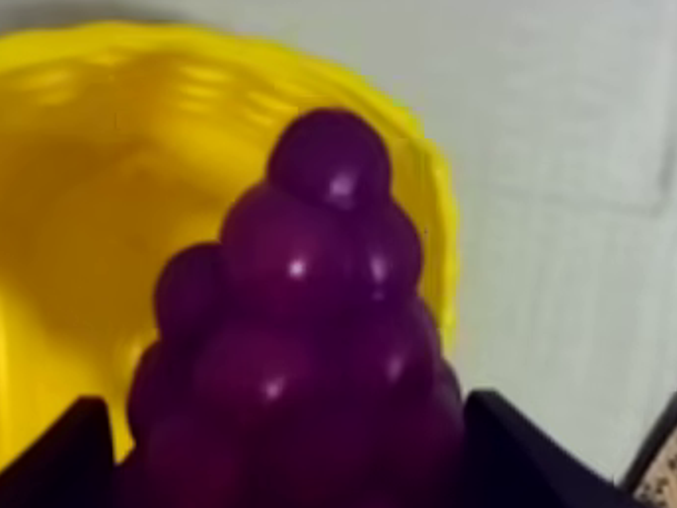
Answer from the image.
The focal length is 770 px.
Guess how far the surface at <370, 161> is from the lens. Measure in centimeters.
Approx. 12.3 cm
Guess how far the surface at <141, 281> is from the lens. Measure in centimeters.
Approx. 30.7 cm
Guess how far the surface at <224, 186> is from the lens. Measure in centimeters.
Approx. 30.8 cm
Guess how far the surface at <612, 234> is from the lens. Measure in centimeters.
Approx. 33.2 cm
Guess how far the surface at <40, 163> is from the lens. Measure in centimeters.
Approx. 29.3 cm
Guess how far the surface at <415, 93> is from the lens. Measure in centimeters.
Approx. 31.7 cm
